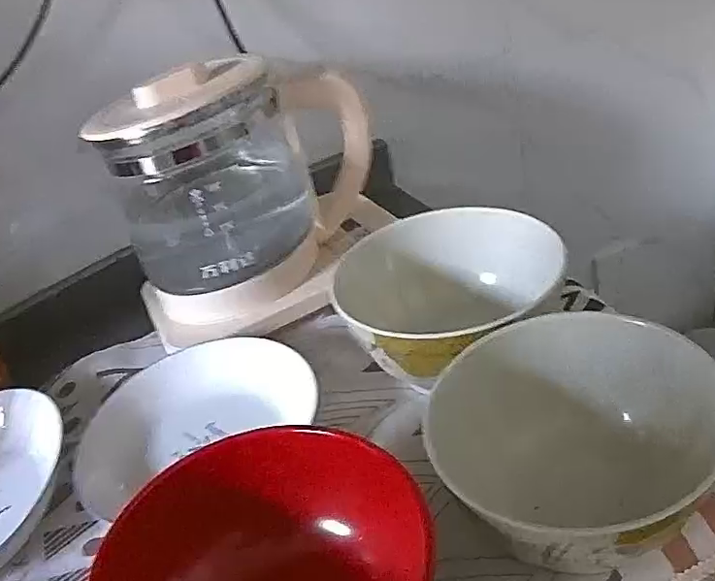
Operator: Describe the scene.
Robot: A clear kettle with a pale pink lid, handle and base stands near a light-coloured wall. In front of it are several bowls, one red and the others mostly white, on a patterned cloth. Dark cords hang against the wall at the upper left.
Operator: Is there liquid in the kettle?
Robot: Yes, it's partly filled.
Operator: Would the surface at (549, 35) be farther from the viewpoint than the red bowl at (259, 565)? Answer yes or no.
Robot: Yes
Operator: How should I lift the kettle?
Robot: By its handle, keeping it upright.
